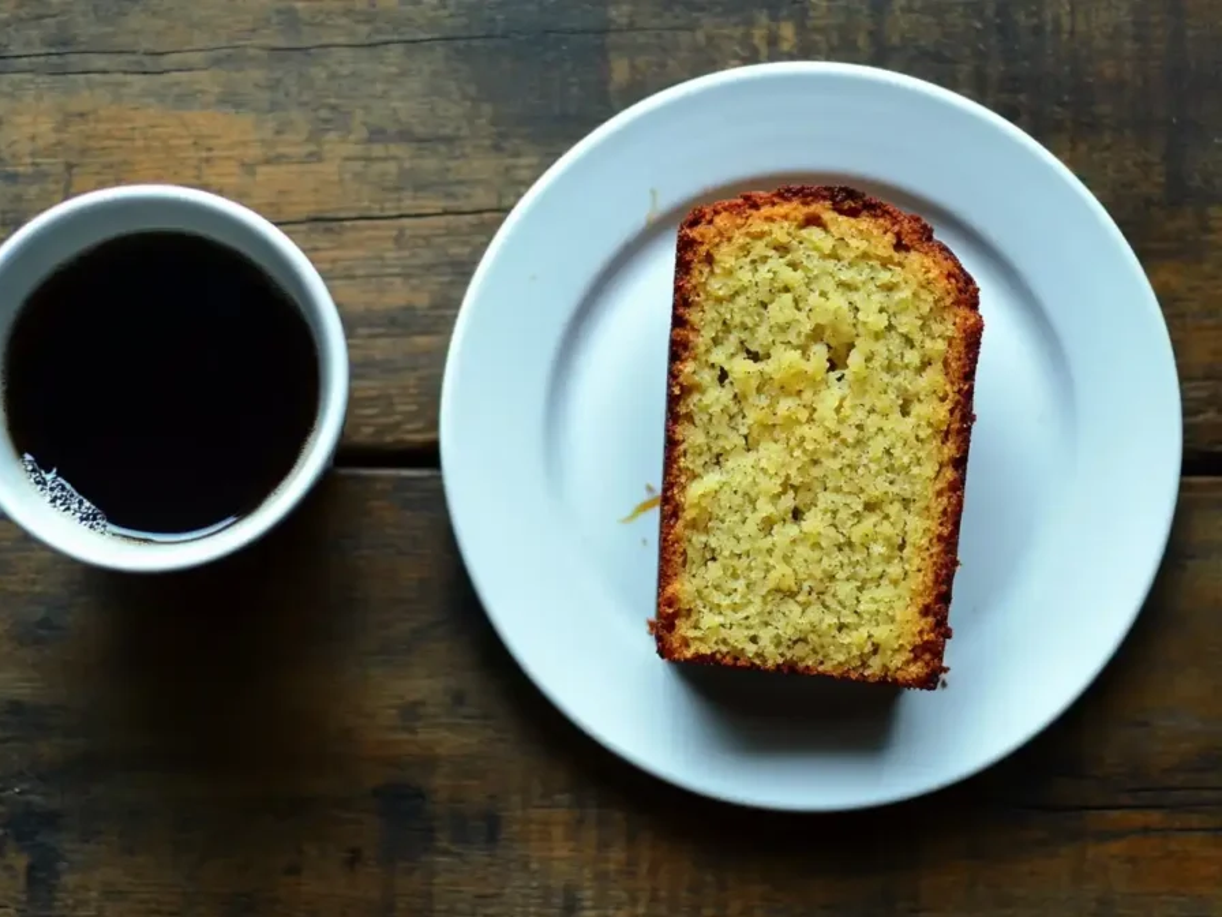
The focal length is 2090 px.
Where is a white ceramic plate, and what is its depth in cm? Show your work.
Location: (608, 393)
Endpoints: (448, 393), (1173, 476)
Size in pixels = √((1173 − 448)² + (476 − 393)²) = 730 px
Physical size ≈ 18.3 cm
Depth = focal length × physical size ÷ size in pixels = 2090 × 18.3 ÷ 730 = 52.4 cm
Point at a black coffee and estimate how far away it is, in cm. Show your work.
Location: (161, 386)
Endpoints: (4, 405), (317, 363)
Size in pixels = √((317 − 4)² + (405 − 363)²) = 316 px
Physical size ≈ 7.5 cm
Depth = focal length × physical size ÷ size in pixels = 2090 × 7.5 ÷ 316 = 49.6 cm
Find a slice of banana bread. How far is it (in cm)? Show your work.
Location: (813, 440)
Endpoints: (809, 670), (821, 187)
Size in pixels = √((821 − 809)² + (670 − 187)²) = 483 px
Physical size ≈ 11.8 cm
Depth = focal length × physical size ÷ size in pixels = 2090 × 11.8 ÷ 483 = 51.1 cm
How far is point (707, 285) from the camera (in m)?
0.513
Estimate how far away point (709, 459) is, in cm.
51.5
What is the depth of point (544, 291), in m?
0.525
